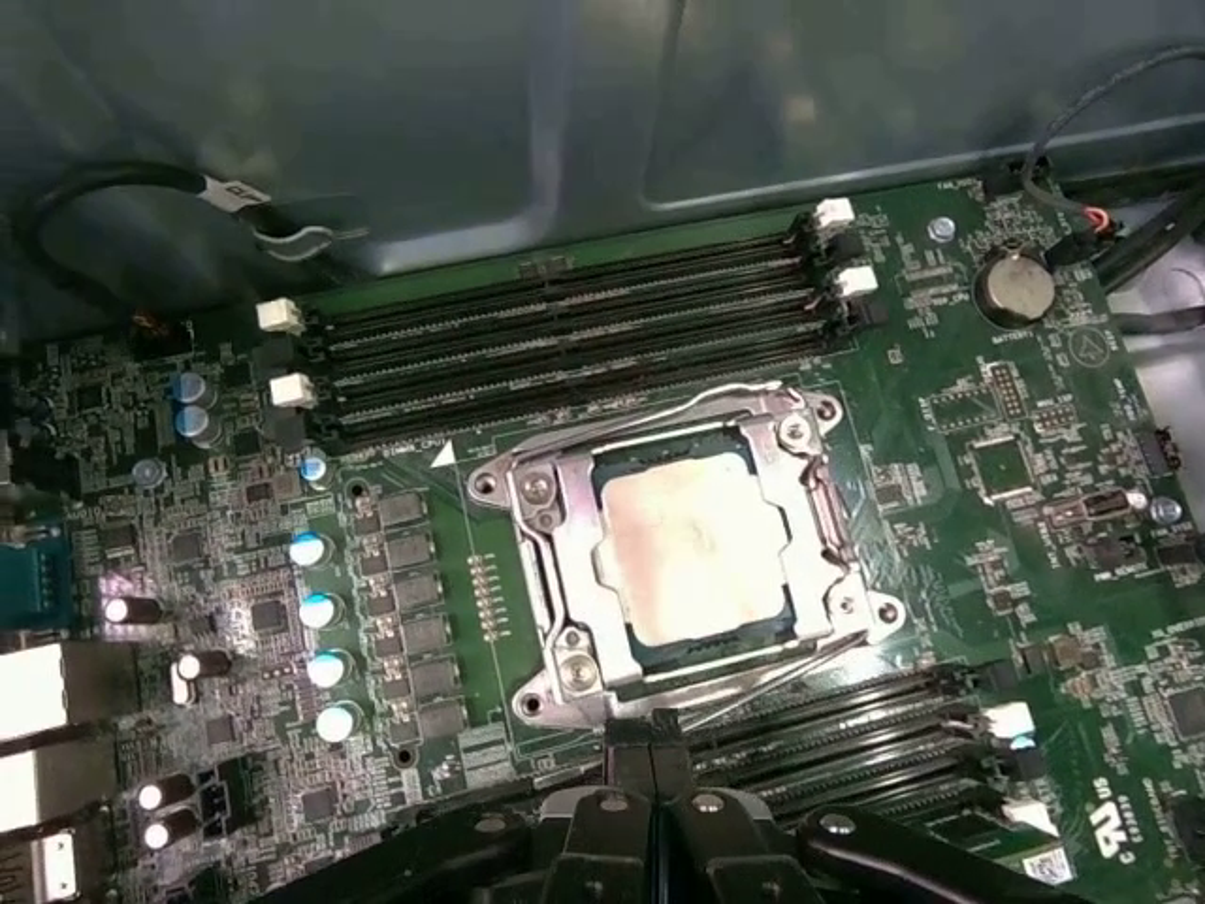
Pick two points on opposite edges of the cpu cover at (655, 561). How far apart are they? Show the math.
Actual size ≈ 8.2 cm
Endpoints: (529, 595), (840, 512)
Apparent size = √((840 - 529)² + (595 - 512)²) = 322 px
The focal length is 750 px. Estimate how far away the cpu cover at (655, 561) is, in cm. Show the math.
Depth = focal length · actual size / apparent size = 750 · 8.2 / 322 = 19.1 cm
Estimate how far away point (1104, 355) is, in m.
0.217
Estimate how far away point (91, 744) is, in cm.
16.3
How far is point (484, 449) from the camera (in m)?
0.195
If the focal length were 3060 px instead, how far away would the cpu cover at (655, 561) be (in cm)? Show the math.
Depth = focal length · actual size / apparent size = 3060 · 8.2 / 322 = 77.9 cm
